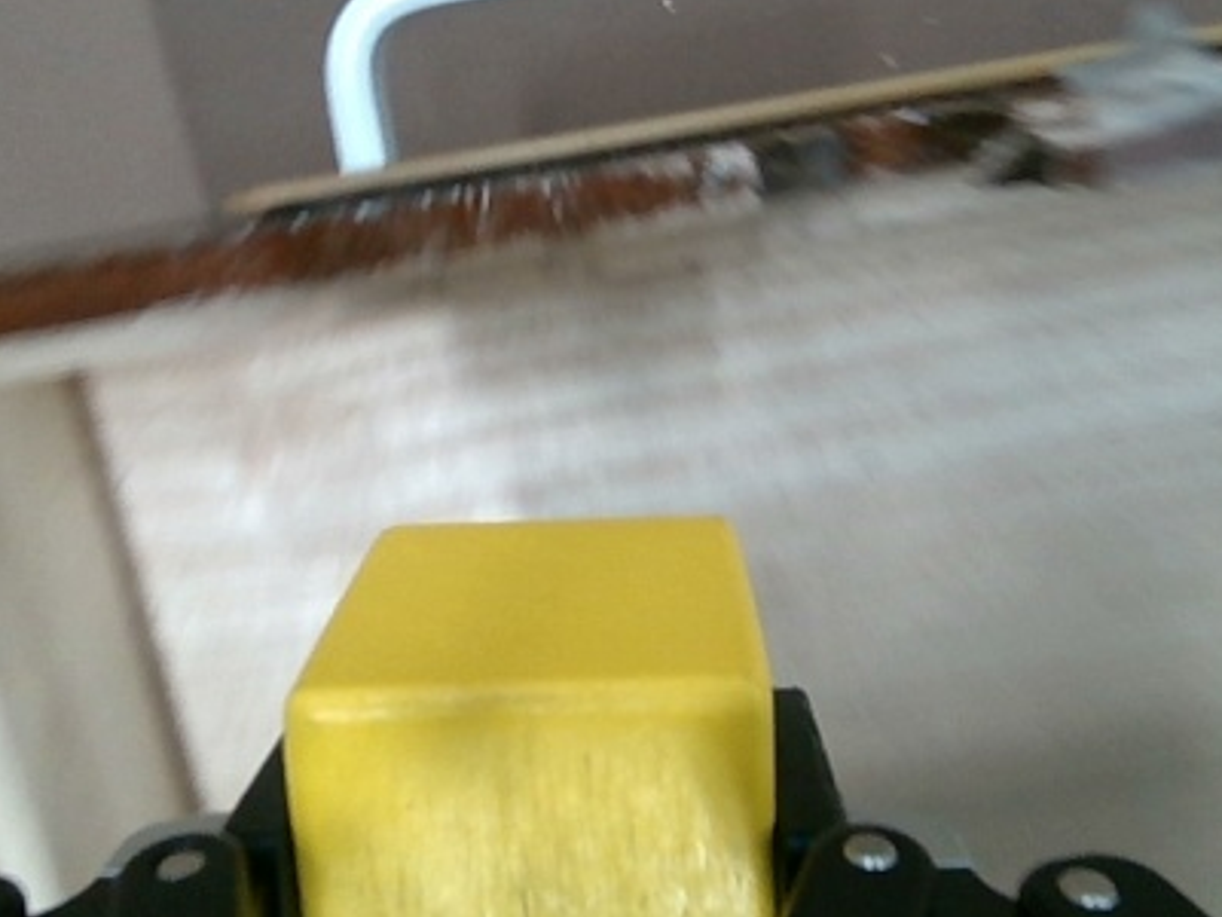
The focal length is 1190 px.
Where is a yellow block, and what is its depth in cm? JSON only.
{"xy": [536, 750], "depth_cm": 11.8}
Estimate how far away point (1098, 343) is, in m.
0.227
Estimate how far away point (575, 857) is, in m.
0.119
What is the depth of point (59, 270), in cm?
14.3
